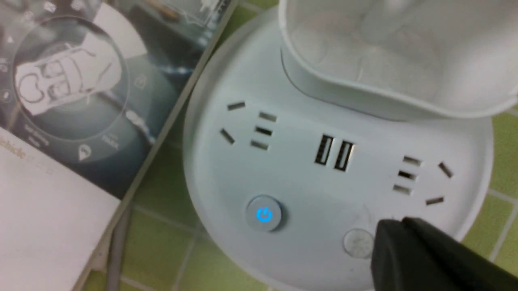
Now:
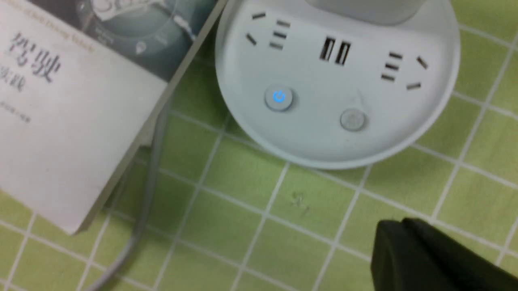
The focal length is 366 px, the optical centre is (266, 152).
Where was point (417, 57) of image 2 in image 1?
[440, 163]
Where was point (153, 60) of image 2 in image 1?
[100, 169]
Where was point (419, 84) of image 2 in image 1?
[441, 198]
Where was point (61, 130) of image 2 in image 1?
out of view
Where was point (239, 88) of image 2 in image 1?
[213, 197]
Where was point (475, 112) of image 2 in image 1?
[505, 211]
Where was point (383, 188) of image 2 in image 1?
out of view
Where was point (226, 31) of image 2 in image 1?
[195, 125]
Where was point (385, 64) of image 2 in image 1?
[398, 171]
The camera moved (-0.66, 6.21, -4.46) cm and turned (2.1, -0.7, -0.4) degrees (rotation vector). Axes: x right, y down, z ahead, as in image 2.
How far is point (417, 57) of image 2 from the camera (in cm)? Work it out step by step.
In image 1: (440, 163)
Lens distortion: small
With the camera's turn undone = (440, 163) rotated by (-2.1, 0.7, 0.4) degrees = (446, 178)
Shift in y = 178 − 57 = 121 px
Pixels from centre = 178 − 152 = 26 px
Depth = (focal length × move down − pixels from centre × move ahead) / shift = (366 × 6.21 − 26 × (-4.46)) / 121 = (2272.86 − (-115.96)) / 121 = 2388.82 / 121 = 19.7 cm
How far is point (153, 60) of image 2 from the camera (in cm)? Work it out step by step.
In image 1: (100, 169)
Lens distortion: small
With the camera's turn undone = (100, 169) rotated by (-2.1, 0.7, 0.4) degrees = (105, 181)
Shift in y = 181 − 60 = 121 px
Pixels from centre = 181 − 152 = 29 px
Depth = (focal length × move down − pixels from centre × move ahead) / shift = (366 × 6.21 − 29 × (-4.46)) / 121 = (2272.86 − (-129.34)) / 121 = 2402.2 / 121 = 19.9 cm
